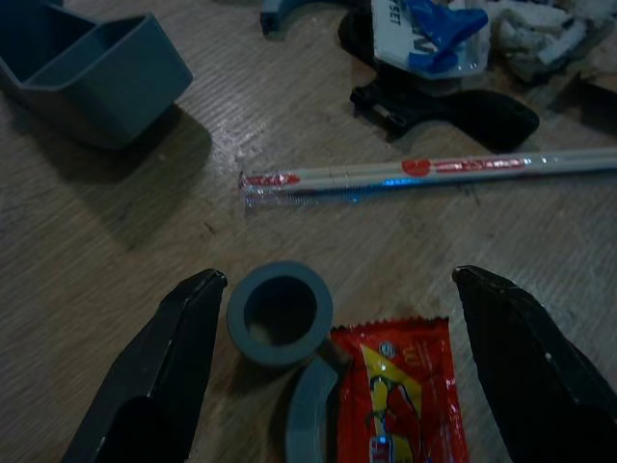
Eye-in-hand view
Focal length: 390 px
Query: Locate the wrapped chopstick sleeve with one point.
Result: x=423, y=173
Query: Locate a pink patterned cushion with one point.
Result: I can't see the pink patterned cushion here.
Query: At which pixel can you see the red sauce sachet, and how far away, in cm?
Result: x=401, y=387, 11.7 cm
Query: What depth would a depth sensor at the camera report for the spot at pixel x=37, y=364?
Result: Looking through the camera, the spot at pixel x=37, y=364 is about 13.1 cm away.
